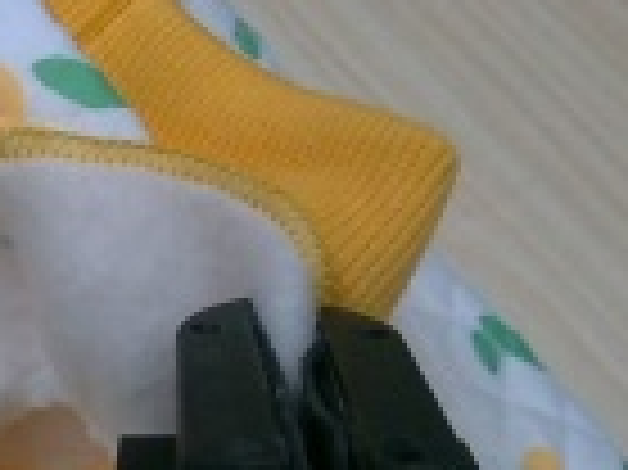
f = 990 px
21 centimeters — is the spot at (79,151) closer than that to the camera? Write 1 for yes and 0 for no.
1
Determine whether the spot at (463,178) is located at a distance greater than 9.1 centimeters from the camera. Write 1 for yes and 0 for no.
1
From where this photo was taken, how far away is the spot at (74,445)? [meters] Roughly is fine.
0.12 meters
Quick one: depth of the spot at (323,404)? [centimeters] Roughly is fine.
9 centimeters
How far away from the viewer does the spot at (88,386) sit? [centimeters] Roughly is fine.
10 centimeters
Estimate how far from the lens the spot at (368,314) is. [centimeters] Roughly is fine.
10 centimeters
